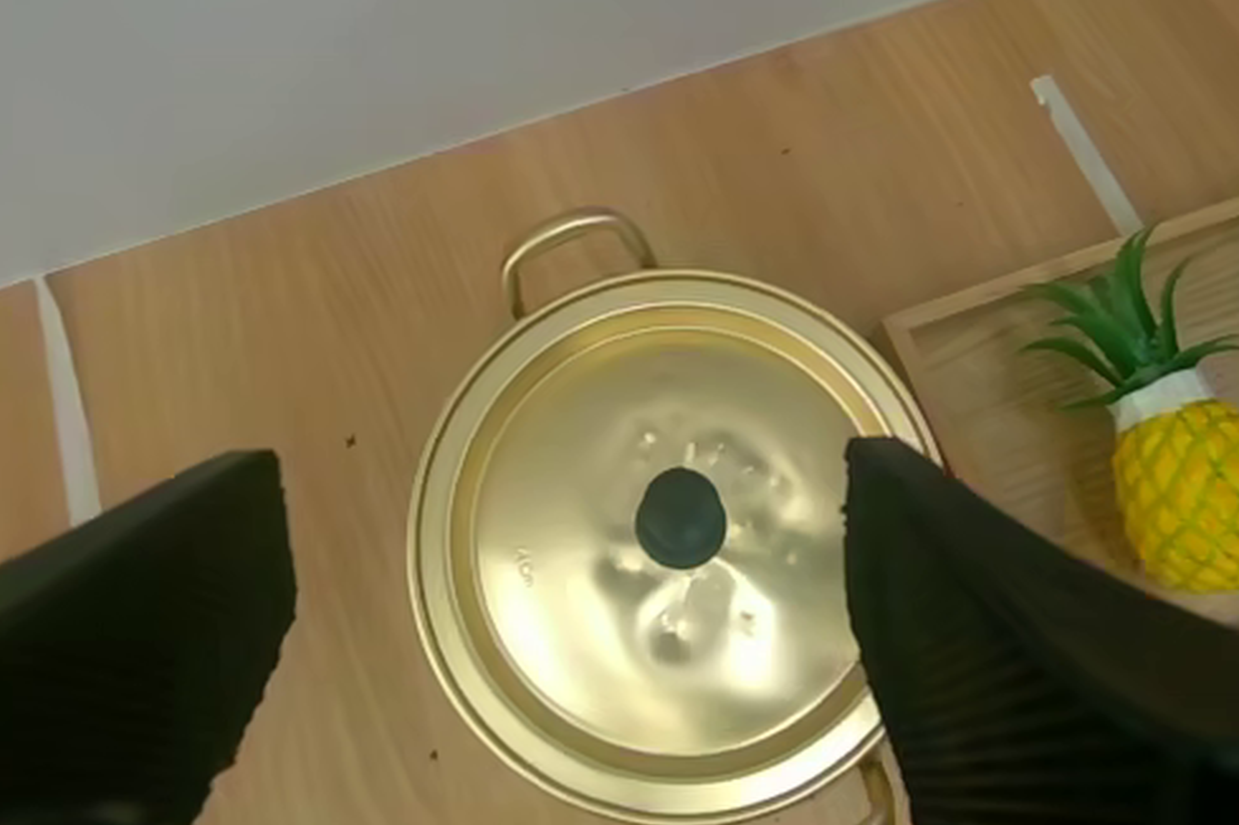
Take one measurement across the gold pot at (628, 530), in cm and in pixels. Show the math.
Physical size ~ 16.9 cm
Edges: (582, 803), (812, 307)
Apparent size = sqrt((812 - 582)**2 + (803 - 307)**2) = 547 px
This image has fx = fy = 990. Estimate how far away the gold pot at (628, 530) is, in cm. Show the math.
Depth = focal length * physical size / apparent size = 990 * 16.9 / 547 = 30.6 cm
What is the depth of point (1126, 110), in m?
0.459
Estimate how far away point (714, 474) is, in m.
0.314
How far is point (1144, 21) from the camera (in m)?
0.479
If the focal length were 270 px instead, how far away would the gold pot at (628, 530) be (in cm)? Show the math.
Depth = focal length * physical size / apparent size = 270 * 16.9 / 547 = 8.3 cm
